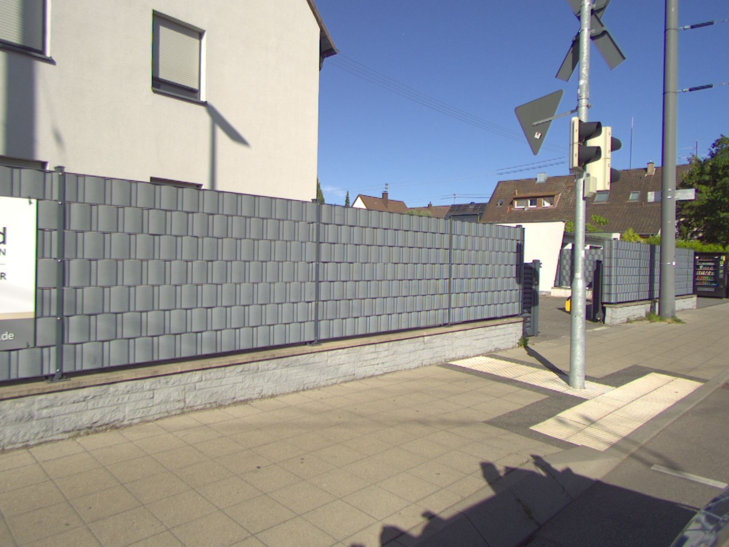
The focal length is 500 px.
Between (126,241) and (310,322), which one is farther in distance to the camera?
(310,322)

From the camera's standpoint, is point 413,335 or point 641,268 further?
point 641,268

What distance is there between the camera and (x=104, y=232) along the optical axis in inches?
144

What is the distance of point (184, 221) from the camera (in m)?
4.13

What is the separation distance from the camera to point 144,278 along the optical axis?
3.87 m

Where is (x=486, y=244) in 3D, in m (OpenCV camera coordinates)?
(1.81, -0.42, 7.82)

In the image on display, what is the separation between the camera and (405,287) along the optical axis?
252 inches

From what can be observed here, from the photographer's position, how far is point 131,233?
3808 millimetres

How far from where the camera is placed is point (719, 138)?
1424 inches

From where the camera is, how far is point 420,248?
6.62 m

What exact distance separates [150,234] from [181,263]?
35cm

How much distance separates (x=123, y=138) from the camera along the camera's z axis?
329 inches

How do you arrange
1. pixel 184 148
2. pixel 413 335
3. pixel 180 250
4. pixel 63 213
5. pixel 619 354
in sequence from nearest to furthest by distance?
pixel 63 213
pixel 180 250
pixel 413 335
pixel 619 354
pixel 184 148

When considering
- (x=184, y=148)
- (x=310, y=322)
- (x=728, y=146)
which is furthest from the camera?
(x=728, y=146)

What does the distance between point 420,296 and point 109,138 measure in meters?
5.85

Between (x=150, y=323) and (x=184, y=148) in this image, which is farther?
(x=184, y=148)

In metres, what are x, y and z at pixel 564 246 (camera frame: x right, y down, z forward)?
(8.66, -1.17, 23.17)

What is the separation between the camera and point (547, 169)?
57496 millimetres

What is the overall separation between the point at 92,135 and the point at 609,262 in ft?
36.9

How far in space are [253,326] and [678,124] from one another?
1310cm

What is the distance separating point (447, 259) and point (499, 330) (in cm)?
172

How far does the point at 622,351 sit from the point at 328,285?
5.72 meters

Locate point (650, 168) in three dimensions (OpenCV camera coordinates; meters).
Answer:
(27.30, -9.79, 51.54)
